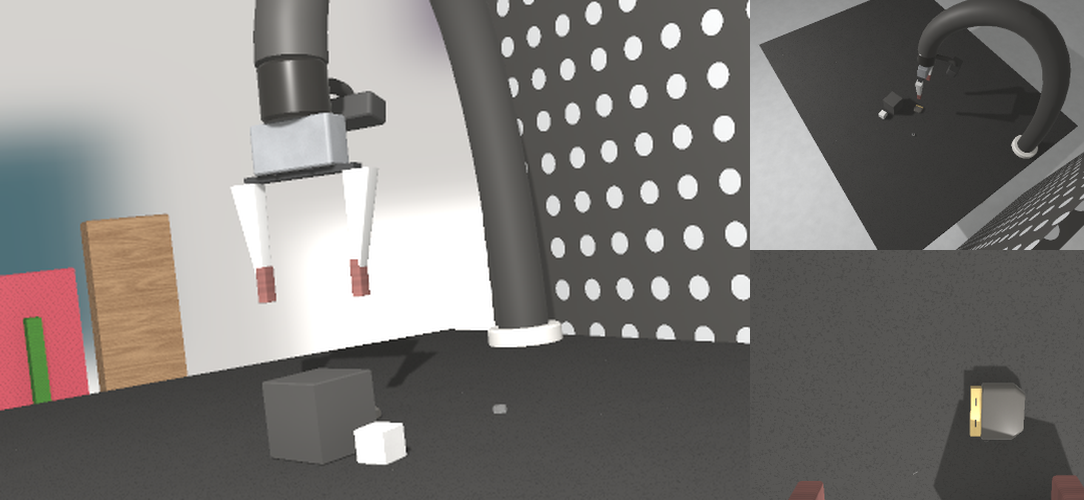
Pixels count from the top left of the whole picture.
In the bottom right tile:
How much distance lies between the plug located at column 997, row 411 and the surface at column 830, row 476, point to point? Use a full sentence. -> The real-world distance between the plug located at column 997, row 411 and the surface at column 830, row 476 is approximately 4.3in.
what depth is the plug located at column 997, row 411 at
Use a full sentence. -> From where the picture was taken, the plug located at column 997, row 411 is about 10.1in away.
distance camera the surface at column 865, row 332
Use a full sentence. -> Along the camera's viewing axis, the surface at column 865, row 332 is 10.1in out.
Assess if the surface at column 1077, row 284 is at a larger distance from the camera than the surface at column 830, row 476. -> No
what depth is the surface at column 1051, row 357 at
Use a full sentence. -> The surface at column 1051, row 357 appears at a camera distance of 10.0in.
